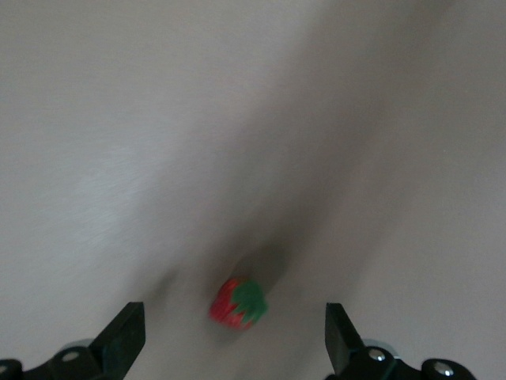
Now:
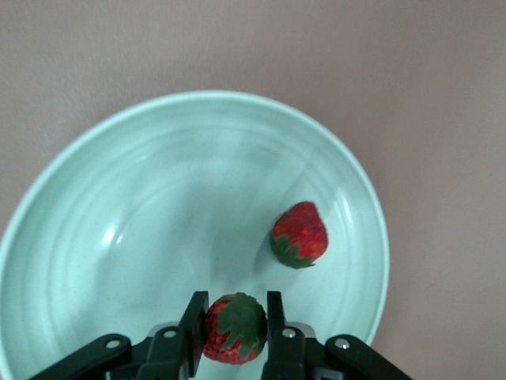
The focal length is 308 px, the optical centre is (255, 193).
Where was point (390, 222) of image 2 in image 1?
out of view
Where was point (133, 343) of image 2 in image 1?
on the gripper
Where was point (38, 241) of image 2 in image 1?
out of view
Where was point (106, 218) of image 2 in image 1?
out of view
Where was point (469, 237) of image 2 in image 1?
out of view
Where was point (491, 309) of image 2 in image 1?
out of view
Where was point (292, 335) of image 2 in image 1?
on the gripper
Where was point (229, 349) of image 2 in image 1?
moved
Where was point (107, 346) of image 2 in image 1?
on the gripper
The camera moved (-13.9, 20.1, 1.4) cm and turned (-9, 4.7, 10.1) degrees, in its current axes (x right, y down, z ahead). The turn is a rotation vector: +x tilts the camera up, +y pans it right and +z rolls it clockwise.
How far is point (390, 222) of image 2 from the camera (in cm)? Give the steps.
In image 1: out of view, so can't triangulate
Depth ≈ 21.2 cm
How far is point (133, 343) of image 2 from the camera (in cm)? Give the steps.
In image 1: it moves with the camera, so can't triangulate
Depth ≈ 16.5 cm
